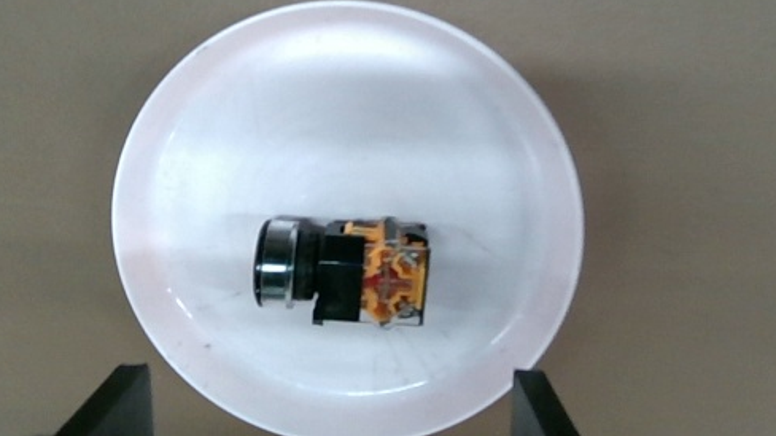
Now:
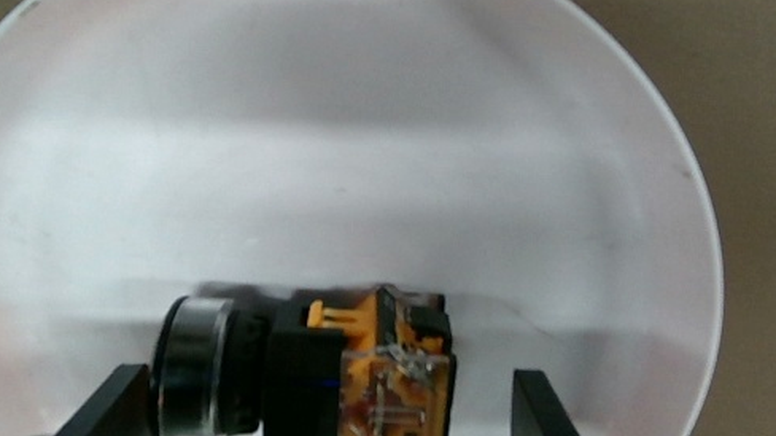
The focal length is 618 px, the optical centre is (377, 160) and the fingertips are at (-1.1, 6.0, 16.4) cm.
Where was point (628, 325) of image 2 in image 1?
[534, 248]
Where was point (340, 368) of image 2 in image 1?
[364, 254]
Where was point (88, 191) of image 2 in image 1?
[212, 159]
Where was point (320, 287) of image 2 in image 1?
[348, 218]
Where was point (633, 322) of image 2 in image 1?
[536, 246]
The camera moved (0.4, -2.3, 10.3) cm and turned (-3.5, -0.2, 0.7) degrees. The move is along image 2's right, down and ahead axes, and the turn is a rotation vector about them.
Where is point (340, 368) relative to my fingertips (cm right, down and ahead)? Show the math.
In image 1: (364, 254)
Lens distortion: small
Corrected for the turn = (364, 254) rotated by (3.5, 0.2, -0.7) degrees = (367, 216)
Disparity in y = 216 - 368 = -152 px
Pixels from centre = 216 - 160 = 56 px
Depth = (focal length * move down - pixels from centre * move ahead) / disparity = (618 * (-2.3) - 56 * 10.3) / (-152) = (-1421.4 - 576.8) / (-152) = -1998.2 / (-152) = 13.1 cm
Right of the camera = (x - centre x) * depth / focal length = (340 - 377) * 13.1 / 618 = -0.8 cm
Down from the camera = (y - centre y) * depth / focal length = (368 - 160) * 13.1 / 618 = 4.4 cm
Offset = (right, down, depth) - fingertips = (-0.8, 4.4, 13.1) - (-1.1, 6.0, 16.4) = (0.3, -1.6, -3.3) cm
If I closed now, would that point be between the fingertips? no
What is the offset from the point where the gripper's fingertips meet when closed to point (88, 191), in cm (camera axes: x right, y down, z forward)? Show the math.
In image 1: (212, 159)
Lens distortion: small
Corrected for the turn = (212, 159) rotated by (3.5, 0.2, -0.7) degrees = (214, 123)
Disparity in x = 214 - 88 = 126 px
Pixels from centre = 214 - 377 = -163 px
Depth = (focal length * move right - pixels from centre * move ahead) / disparity = (618 * 0.4 - (-163) * 10.3) / 126 = (247.2 - (-1678.9)) / 126 = 1926.1 / 126 = 15.3 cm
Right of the camera = (x - centre x) * depth / focal length = (88 - 377) * 15.3 / 618 = -7.2 cm
Down from the camera = (y - centre y) * depth / focal length = (191 - 160) * 15.3 / 618 = 0.8 cm
Offset = (right, down, depth) - fingertips = (-7.2, 0.8, 15.3) - (-1.1, 6.0, 16.4) = (-6.1, -5.2, -1.1) cm
If I closed now, would that point be between the fingertips? no
